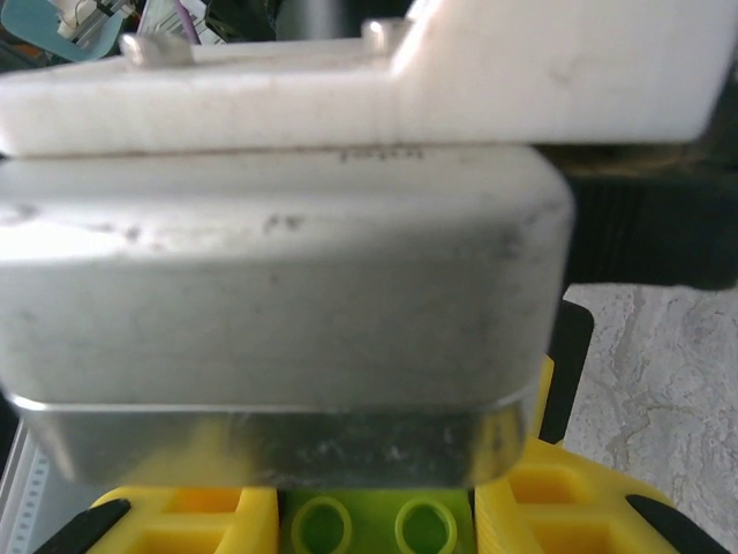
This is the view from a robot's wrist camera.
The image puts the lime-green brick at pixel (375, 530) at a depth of 6.6 cm.
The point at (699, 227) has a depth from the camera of 3.3 cm.
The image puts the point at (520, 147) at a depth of 3.0 cm.
